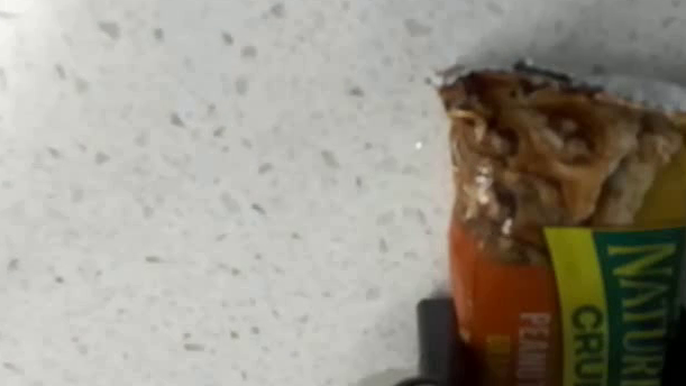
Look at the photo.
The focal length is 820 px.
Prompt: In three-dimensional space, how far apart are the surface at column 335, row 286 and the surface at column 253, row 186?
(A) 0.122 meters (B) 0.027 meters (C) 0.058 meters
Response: B

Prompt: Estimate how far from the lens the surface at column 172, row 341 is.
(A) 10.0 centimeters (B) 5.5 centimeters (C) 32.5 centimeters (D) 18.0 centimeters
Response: D

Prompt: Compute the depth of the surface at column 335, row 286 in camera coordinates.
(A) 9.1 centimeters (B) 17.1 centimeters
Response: B

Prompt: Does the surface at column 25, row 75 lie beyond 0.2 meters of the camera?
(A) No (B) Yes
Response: A

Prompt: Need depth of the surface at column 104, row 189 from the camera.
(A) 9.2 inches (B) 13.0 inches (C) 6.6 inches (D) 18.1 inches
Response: C

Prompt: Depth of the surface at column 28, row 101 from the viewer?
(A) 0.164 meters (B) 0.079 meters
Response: A

